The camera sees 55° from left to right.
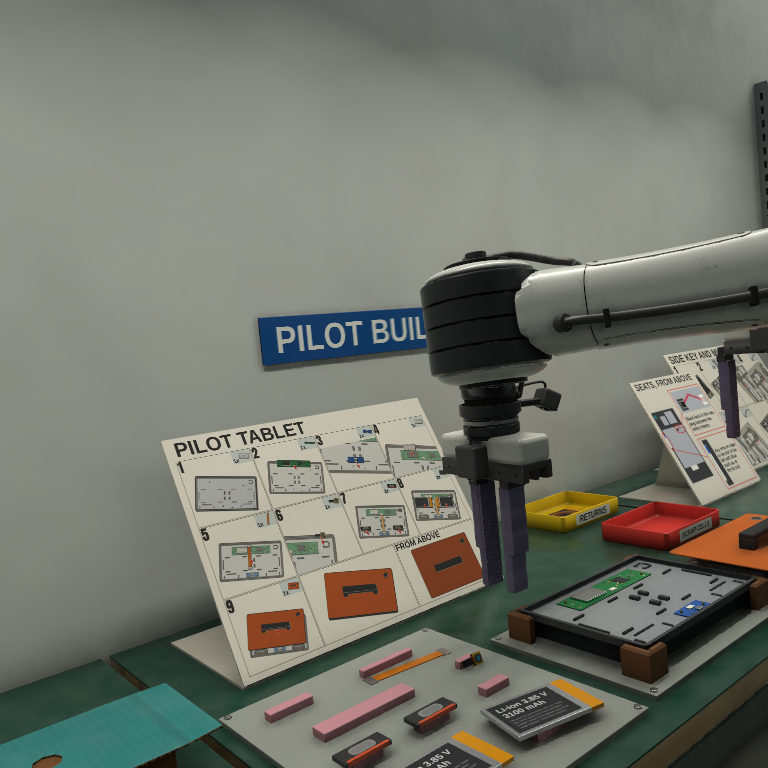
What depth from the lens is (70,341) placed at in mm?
907

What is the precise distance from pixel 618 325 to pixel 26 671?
79.2 centimetres

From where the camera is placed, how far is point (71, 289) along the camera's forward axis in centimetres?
90.8

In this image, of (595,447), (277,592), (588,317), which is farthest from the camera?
(595,447)

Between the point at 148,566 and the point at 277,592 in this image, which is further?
the point at 148,566

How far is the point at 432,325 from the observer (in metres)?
0.513

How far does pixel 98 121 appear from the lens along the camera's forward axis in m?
0.932

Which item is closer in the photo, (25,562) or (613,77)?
(25,562)

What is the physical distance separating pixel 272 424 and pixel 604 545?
0.574m

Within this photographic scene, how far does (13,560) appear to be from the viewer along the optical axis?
86.3 centimetres

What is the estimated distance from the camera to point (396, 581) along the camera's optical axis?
3.151 feet

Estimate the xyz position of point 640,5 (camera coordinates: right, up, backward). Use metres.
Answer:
(0.603, 0.890, -1.732)

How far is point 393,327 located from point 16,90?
2.063 feet

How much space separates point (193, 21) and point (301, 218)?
0.302m

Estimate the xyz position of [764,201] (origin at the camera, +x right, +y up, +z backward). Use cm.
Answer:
(108.9, 52.2, -210.9)

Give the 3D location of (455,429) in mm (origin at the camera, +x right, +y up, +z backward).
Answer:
(129, -82, -1326)

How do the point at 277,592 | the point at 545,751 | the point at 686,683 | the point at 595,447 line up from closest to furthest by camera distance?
the point at 545,751 < the point at 686,683 < the point at 277,592 < the point at 595,447

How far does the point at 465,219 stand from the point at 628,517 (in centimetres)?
59.9

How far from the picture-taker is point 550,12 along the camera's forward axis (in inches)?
59.71

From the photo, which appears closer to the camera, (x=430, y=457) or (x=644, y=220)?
(x=430, y=457)

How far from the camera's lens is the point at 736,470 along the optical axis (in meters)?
1.463

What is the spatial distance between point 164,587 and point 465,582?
1.331 ft

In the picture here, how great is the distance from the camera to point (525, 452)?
0.774 metres
